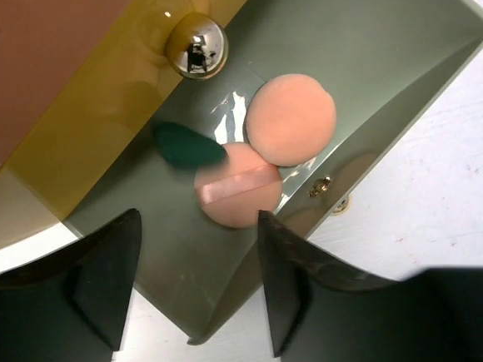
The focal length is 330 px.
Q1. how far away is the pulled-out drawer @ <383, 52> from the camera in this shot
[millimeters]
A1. about 193mm

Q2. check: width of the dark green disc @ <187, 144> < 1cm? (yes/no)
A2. no

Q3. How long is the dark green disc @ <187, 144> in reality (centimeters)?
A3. about 5.2cm

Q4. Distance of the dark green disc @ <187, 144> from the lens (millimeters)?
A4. about 219mm

